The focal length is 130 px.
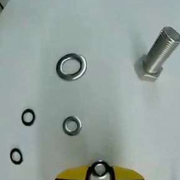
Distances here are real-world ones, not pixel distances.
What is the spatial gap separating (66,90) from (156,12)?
0.216 m

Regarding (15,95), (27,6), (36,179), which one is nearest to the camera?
(36,179)

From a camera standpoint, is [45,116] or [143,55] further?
[143,55]

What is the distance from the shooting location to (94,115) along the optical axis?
13.0 centimetres

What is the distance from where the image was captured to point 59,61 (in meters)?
0.153

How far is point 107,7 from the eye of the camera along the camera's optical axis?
7.65 inches

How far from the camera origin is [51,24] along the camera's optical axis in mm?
181

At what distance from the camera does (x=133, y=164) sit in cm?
11.1

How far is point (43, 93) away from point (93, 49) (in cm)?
7.9

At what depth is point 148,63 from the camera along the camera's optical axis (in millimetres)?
127

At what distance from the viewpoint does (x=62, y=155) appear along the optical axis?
117mm

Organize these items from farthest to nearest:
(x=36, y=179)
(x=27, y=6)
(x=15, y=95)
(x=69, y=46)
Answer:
(x=27, y=6)
(x=69, y=46)
(x=15, y=95)
(x=36, y=179)

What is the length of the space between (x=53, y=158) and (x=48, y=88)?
76mm

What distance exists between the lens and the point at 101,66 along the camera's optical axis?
150 millimetres

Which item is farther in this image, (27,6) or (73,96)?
(27,6)

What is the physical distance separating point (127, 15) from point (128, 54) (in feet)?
0.278

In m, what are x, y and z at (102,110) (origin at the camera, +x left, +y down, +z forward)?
(-0.012, 0.021, 0.132)

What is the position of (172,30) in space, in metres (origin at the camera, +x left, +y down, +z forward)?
(-0.069, -0.054, 0.088)

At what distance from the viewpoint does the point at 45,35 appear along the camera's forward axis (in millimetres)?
173

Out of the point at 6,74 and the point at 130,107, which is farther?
the point at 6,74

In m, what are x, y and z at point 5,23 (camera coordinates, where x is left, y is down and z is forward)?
(0.164, -0.138, 0.198)

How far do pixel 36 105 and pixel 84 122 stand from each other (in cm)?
5.6
